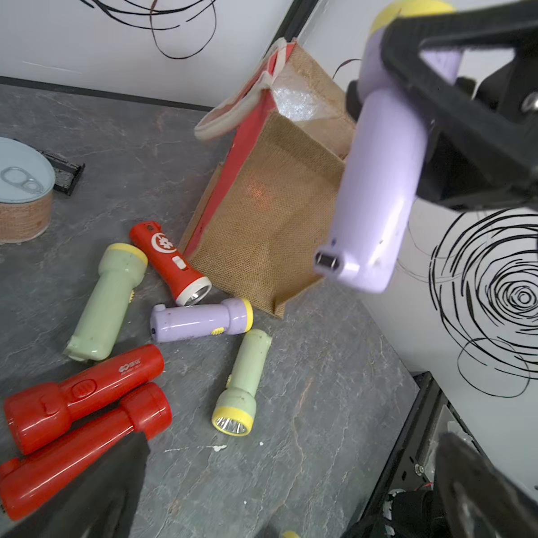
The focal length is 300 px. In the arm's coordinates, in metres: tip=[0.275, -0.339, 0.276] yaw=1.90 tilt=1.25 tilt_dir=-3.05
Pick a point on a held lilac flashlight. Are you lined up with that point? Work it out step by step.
Held lilac flashlight: pixel (381, 186)
Spot straight below the gripper: (112, 507)
Gap right in the picture ≈ 0.013 m
Gap up in the picture ≈ 0.085 m
Picture right, in the arm's axes = (cos(yaw), sin(yaw)) = (cos(1.90), sin(1.90)) = (-0.323, 0.946)
Picture up, in the arm's axes = (-sin(yaw), cos(yaw)) = (-0.946, -0.323)
Move = gap right * picture right + gap up * picture up = 0.013 * (-0.323, 0.946) + 0.085 * (-0.946, -0.323) = (-0.085, -0.015) m
Goal = tip + move = (0.275, -0.339) + (-0.085, -0.015) = (0.190, -0.354) m
Length of the move = sqrt((-0.085)^2 + (-0.015)^2) = 0.086 m
Lined up (within 0.02 m)? 0.086 >= 0.02, so no
